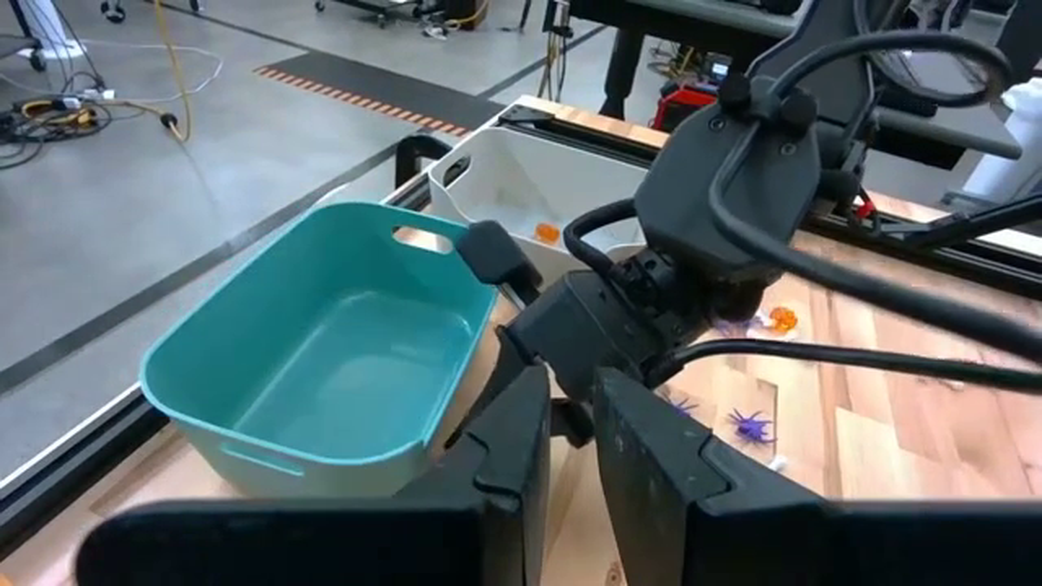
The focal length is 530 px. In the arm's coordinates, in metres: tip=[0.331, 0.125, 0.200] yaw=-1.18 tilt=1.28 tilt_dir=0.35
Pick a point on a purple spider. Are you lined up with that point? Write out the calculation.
Purple spider: at (751, 425)
Spot straight below the gripper: below the image
Error right in the image ≈ 0.178 m
Error up in the image ≈ 0.170 m
Image right, in the arm's axes = (cos(yaw), sin(yaw)) = (cos(-1.18), sin(-1.18)) = (0.381, -0.925)
Image up, in the arm's axes = (-sin(yaw), cos(yaw)) = (0.925, 0.381)
Move = error right * image right + error up * image up = 0.178 * (0.381, -0.925) + 0.170 * (0.925, 0.381) = (0.225, -0.100) m
Goal = tip + move = (0.331, 0.125) + (0.225, -0.100) = (0.556, 0.025) m
Length of the move = sqrt(0.225^2 + (-0.100)^2) = 0.246 m
Lined up (within 0.02 m)? 0.246 >= 0.02, so no
